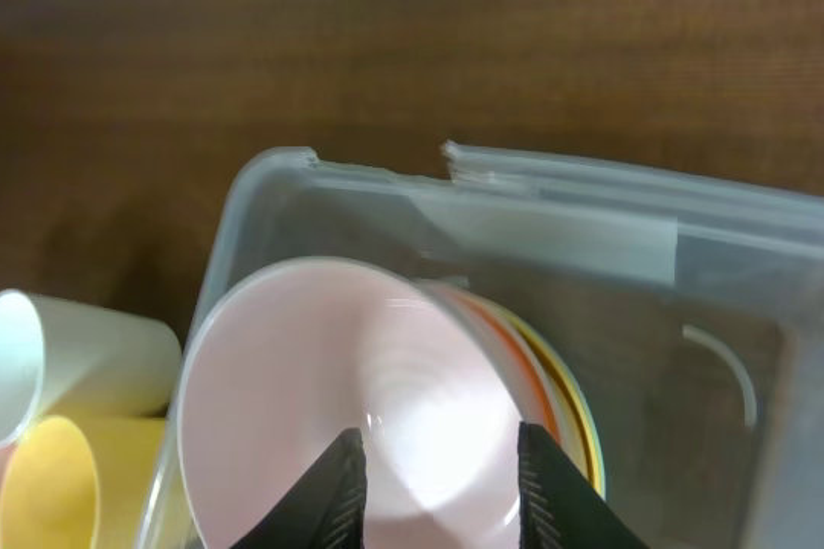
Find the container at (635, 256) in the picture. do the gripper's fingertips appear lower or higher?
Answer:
lower
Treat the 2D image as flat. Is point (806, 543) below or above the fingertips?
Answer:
below
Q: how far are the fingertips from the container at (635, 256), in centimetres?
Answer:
9.7cm
